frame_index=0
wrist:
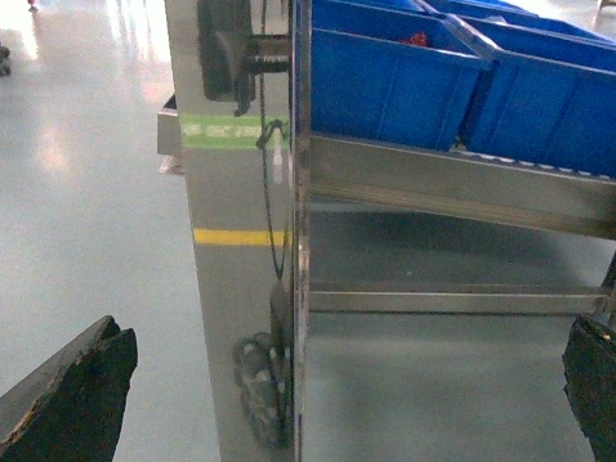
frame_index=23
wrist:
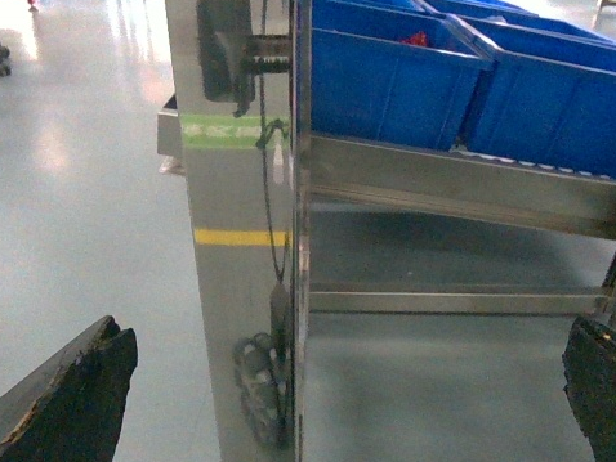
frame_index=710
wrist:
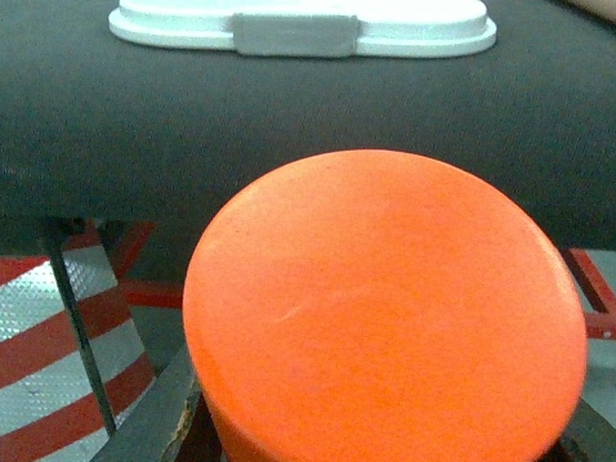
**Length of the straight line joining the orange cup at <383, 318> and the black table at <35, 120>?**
Approximately 22.8 centimeters.

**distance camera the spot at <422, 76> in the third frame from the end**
Depth: 80.6 centimeters.

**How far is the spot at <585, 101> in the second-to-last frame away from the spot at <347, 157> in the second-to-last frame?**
Somewhere around 39.7 centimeters.

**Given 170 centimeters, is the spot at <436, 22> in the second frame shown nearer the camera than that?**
yes

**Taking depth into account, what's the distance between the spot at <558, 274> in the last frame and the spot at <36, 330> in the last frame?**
64.6 centimeters or so.

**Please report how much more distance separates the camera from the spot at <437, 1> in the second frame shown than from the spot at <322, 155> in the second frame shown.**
About 61.6 centimeters.

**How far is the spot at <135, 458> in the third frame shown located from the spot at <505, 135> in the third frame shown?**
~21.0 centimeters

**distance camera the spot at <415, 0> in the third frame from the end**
Maybe 133.6 centimeters.

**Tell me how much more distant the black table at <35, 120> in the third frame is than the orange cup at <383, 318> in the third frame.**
It's 17.4 centimeters deeper.

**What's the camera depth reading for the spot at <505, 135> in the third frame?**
Roughly 22.9 centimeters.

